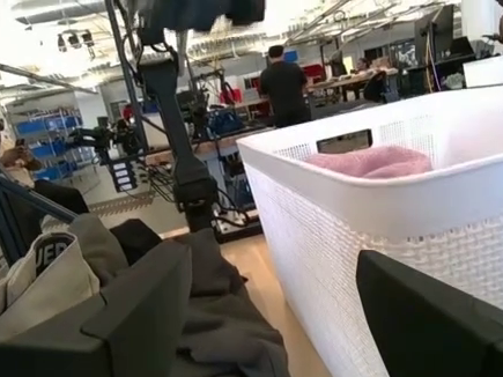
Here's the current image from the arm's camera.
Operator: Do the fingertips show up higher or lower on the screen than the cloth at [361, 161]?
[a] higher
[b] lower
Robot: b
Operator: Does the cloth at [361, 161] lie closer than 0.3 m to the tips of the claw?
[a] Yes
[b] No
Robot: b
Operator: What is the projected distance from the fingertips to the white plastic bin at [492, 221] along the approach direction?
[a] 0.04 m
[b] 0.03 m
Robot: a
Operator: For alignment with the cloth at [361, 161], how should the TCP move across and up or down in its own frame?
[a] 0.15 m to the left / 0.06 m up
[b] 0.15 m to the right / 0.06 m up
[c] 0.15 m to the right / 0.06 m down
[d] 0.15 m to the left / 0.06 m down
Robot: c
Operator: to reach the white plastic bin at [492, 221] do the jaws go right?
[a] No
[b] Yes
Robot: b
